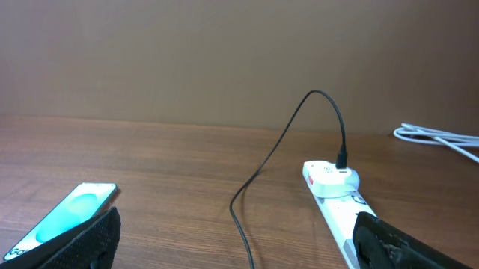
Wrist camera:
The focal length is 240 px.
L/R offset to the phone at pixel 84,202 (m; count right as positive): -0.23
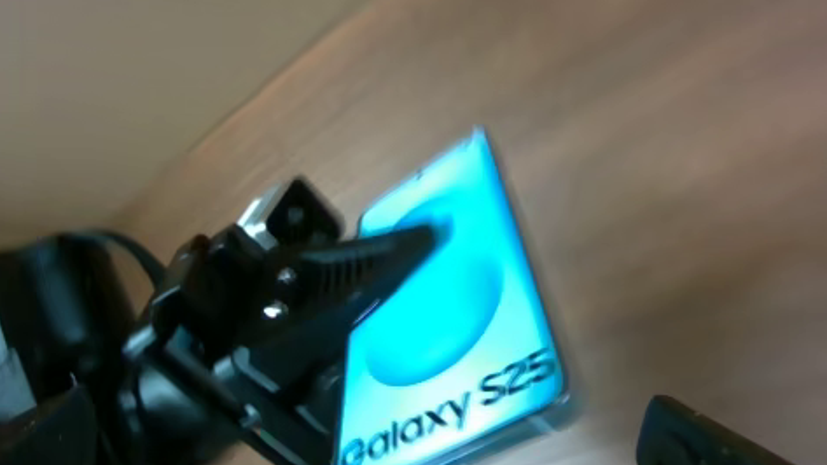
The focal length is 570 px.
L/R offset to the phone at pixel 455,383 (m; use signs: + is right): 0.02
